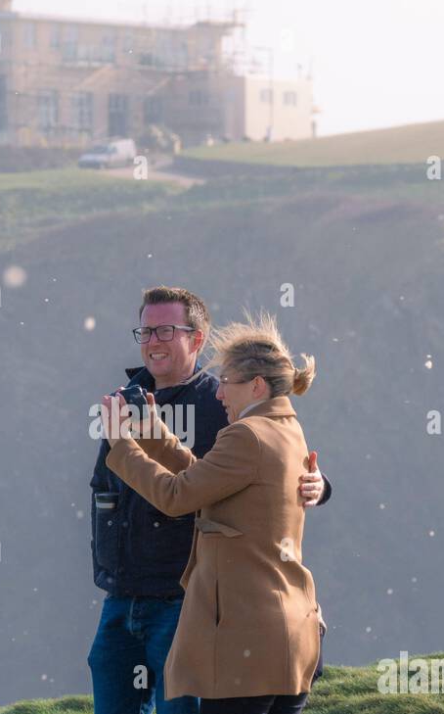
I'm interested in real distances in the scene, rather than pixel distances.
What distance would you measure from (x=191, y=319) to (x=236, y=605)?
72.3 inches

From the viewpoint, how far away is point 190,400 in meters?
13.2

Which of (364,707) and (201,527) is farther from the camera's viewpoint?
(364,707)

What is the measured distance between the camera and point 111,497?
13.2 m

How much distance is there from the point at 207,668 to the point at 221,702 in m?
0.12

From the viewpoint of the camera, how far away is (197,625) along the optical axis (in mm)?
11582

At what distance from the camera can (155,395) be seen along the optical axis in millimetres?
13180

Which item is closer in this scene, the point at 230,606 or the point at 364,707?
the point at 230,606

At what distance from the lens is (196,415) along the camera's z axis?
13.1m

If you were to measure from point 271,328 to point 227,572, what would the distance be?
1081mm

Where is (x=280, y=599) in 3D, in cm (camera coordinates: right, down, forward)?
(19, 77, 1152)

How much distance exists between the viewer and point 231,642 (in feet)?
37.5

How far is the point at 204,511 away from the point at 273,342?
0.59 m

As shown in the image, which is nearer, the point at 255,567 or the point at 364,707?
the point at 255,567

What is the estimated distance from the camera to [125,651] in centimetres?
1337

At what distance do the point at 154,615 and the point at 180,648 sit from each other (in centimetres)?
153

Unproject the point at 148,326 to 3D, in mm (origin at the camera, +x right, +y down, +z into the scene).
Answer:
(-264, -108, 12952)

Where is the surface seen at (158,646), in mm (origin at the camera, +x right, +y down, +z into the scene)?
(-229, 1052, 13144)

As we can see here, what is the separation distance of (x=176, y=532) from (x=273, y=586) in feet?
5.19

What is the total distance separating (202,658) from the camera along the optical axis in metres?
11.5

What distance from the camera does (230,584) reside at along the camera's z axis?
37.8 ft
